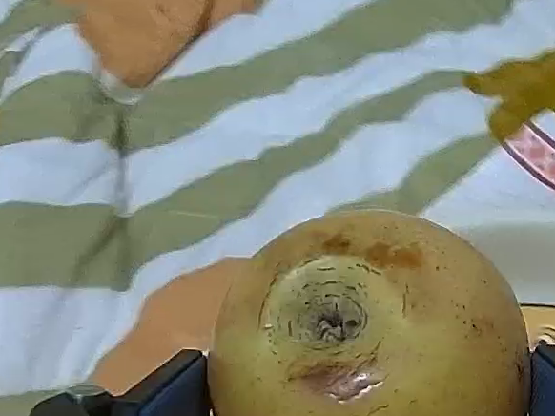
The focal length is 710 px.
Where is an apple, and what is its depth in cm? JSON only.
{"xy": [367, 371], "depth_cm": 12.0}
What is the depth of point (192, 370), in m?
0.132
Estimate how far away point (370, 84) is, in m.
0.606
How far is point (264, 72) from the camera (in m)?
0.646
